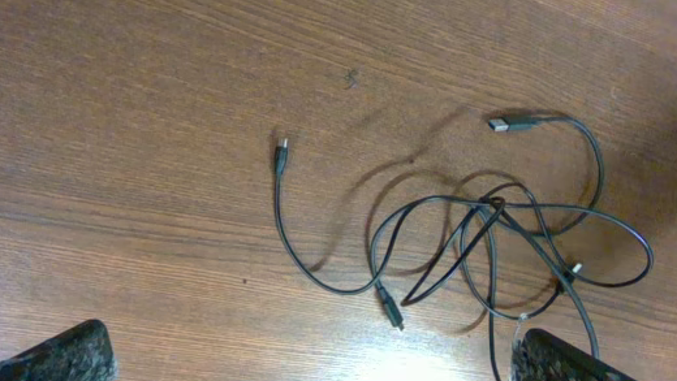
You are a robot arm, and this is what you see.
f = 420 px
<question>How distant is the spot at pixel (443, 328) from the spot at pixel (522, 315)? Answer in mm.</question>
<answer>85</answer>
<question>What's the distance to the spot at pixel (443, 328) from the camera position? Answer in mm.</question>
<answer>380</answer>
<question>How much larger is the depth of the spot at pixel (464, 282) than that of the spot at pixel (116, 349)? Answer in mm.</question>
<answer>83</answer>
<question>Estimate the distance between the camera and the spot at pixel (471, 59). Answer in mm.</question>
<answer>369</answer>
<question>Is it the spot at pixel (522, 315) or the spot at pixel (353, 0) that's farther from the camera?</question>
<answer>spot at pixel (522, 315)</answer>
